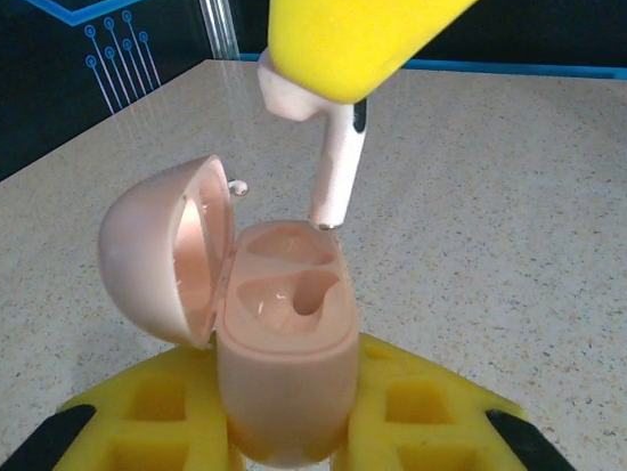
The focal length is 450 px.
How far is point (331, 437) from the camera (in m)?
0.062
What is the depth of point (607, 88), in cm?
51.8
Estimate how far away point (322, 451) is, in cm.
6.3
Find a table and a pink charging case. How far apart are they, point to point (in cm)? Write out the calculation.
Table: pixel (511, 208), depth ≈ 37.8 cm
Pink charging case: pixel (288, 351), depth ≈ 5.7 cm
Gap across the image ≈ 19.5 cm
Depth gap = 37.8 − 5.7 = 32.1 cm
Distance = √(gap across the image² + depth gap²) = √(19.5² + 32.1²) = 37.6 cm
